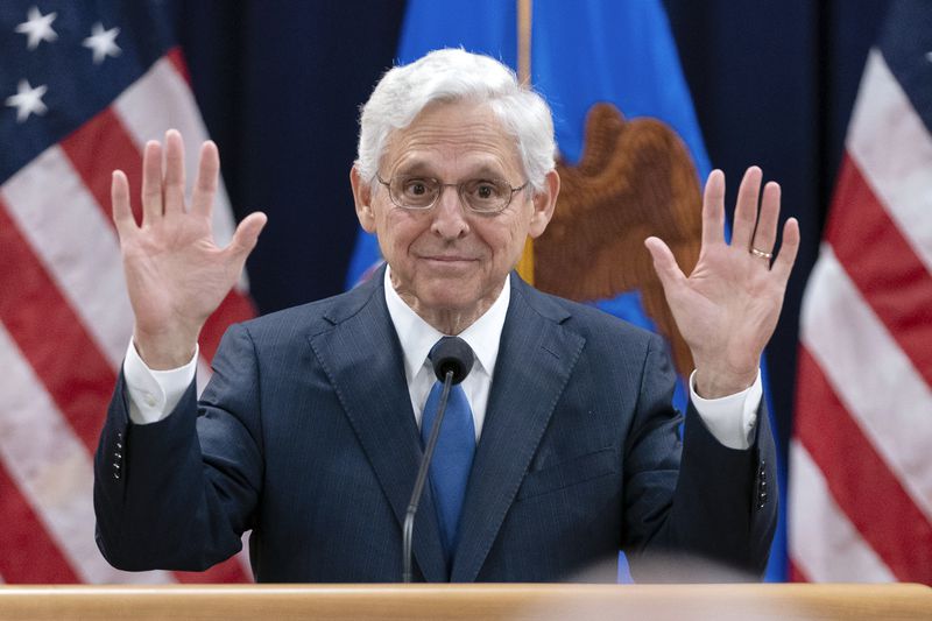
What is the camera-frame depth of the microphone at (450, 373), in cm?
528.6
